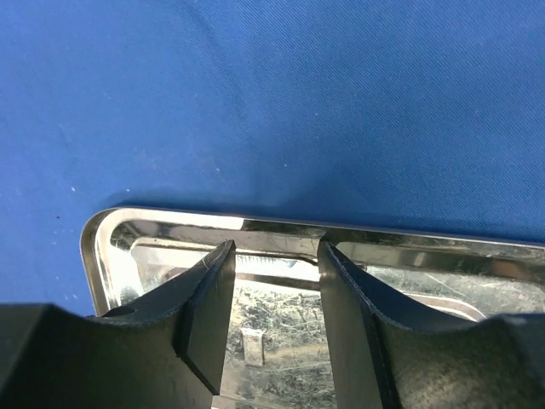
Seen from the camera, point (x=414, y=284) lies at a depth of 0.144 m.
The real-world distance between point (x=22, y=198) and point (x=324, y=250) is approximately 0.180 m.
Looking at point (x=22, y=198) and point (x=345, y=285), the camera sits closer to point (x=345, y=285).
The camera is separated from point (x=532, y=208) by 0.121 m.
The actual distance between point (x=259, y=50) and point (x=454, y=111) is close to 0.074 m.
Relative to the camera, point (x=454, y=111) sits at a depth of 0.117 m.
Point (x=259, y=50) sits 0.127 m from the camera.
